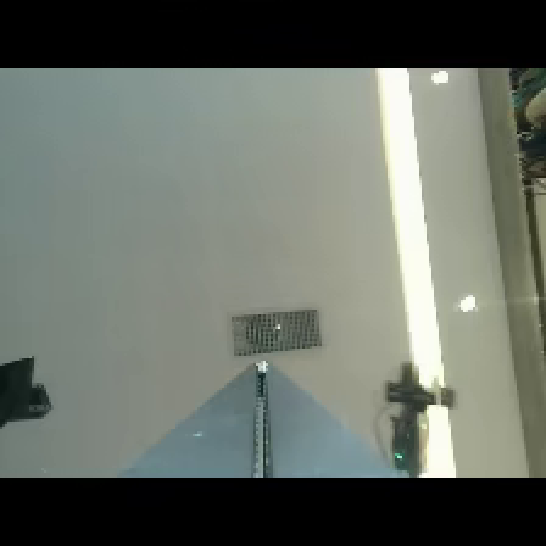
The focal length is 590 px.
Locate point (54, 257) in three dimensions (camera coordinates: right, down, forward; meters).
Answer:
(-0.142, -0.018, 0.416)

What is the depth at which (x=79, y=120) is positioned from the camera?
0.436 m

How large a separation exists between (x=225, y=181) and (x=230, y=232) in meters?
0.043

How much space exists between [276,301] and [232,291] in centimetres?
4.1

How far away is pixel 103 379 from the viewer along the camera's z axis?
43.0 cm

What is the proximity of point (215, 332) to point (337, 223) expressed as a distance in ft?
0.489

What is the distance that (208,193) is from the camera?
1.538 feet

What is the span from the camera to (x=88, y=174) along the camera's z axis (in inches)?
17.07

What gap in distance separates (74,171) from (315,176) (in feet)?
0.666

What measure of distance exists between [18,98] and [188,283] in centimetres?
18.0

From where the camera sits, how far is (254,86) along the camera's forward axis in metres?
0.495

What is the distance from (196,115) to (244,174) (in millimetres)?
61

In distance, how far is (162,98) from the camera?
0.460 metres

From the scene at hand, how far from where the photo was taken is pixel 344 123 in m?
0.531

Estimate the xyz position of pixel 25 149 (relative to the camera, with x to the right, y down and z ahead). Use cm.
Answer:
(-16.3, -9.5, 41.7)

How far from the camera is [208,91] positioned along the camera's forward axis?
477 mm

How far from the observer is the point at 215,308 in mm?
465

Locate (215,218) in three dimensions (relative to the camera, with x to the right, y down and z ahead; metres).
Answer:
(-0.031, -0.052, 0.468)
